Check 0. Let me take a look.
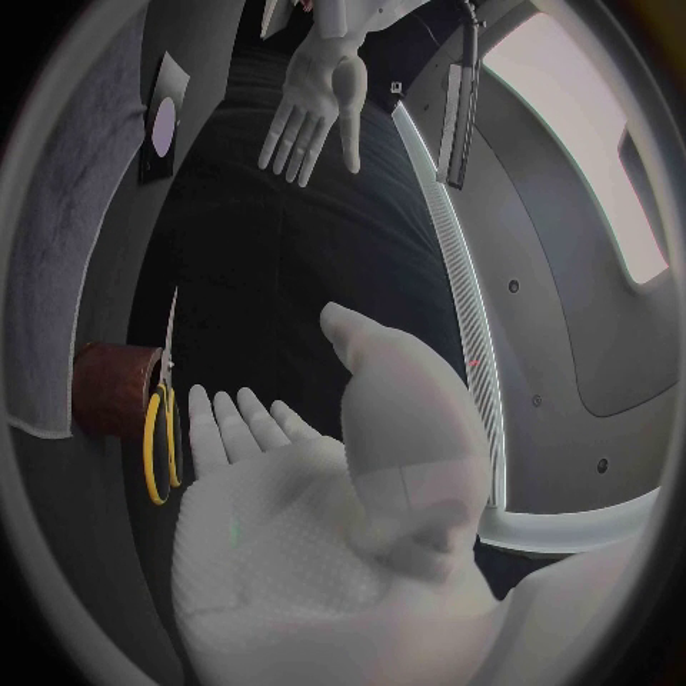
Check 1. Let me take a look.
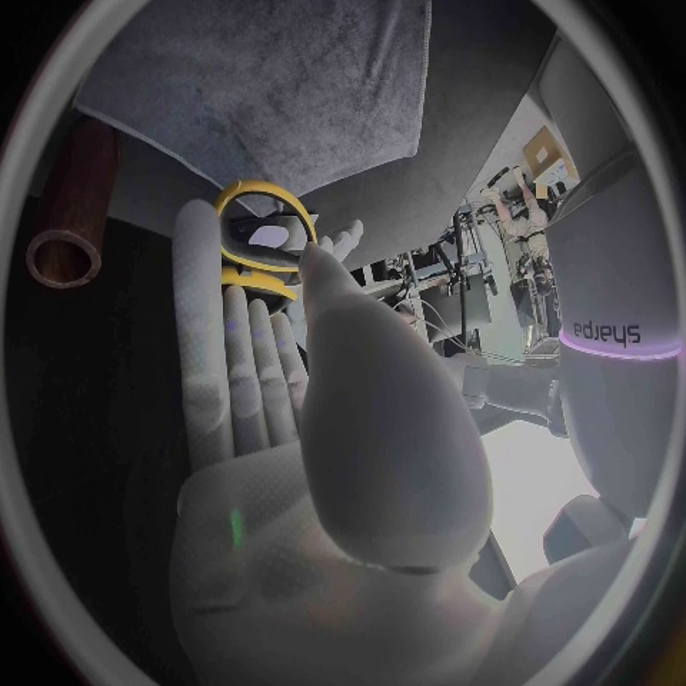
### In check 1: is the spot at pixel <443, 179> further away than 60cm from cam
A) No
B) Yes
A) No

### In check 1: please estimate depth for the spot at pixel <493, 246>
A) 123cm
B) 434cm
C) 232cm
C) 232cm

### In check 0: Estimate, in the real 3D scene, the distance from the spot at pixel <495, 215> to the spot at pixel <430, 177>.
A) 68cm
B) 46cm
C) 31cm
A) 68cm

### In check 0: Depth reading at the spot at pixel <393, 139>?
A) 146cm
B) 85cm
A) 146cm

